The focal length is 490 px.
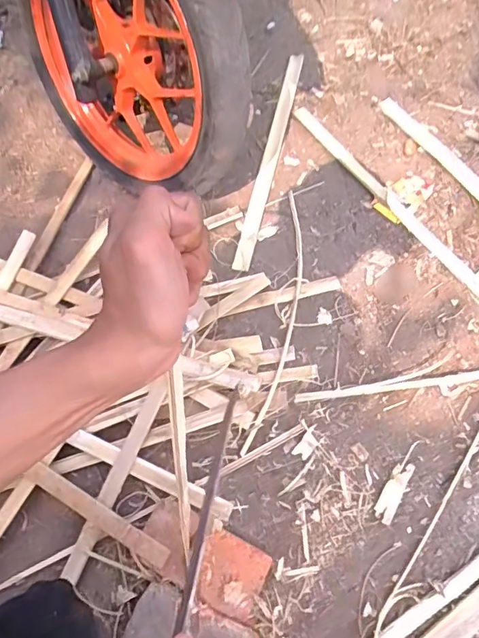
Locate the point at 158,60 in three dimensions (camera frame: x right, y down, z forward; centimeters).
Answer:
(-13.9, -44.8, 85.4)

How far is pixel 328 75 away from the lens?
116.0cm

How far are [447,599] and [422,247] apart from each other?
0.57 meters

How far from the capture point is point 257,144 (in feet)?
3.52

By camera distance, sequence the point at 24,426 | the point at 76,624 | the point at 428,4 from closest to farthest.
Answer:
the point at 24,426 → the point at 76,624 → the point at 428,4

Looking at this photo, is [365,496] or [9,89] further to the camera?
[9,89]

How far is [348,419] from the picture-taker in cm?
77.7

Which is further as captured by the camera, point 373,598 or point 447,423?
point 447,423

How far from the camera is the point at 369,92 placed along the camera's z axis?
3.680ft

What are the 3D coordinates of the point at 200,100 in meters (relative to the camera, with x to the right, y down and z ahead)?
(-0.061, -0.342, 0.773)

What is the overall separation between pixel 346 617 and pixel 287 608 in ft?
0.26

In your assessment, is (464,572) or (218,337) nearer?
(464,572)

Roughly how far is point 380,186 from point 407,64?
39.8cm

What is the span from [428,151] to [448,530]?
0.74 meters

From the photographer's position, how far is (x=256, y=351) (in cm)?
81.6

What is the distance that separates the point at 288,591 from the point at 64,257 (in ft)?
2.21

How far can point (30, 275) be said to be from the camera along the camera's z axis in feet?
2.81

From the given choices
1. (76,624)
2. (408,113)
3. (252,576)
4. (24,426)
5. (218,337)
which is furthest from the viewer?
(408,113)

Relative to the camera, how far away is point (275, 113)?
1.12m

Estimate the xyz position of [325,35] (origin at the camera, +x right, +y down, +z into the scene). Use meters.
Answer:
(0.217, -0.714, 1.244)

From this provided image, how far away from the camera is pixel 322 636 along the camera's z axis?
654 mm

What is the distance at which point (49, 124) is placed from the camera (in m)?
1.11

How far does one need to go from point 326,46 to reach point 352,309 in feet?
2.47
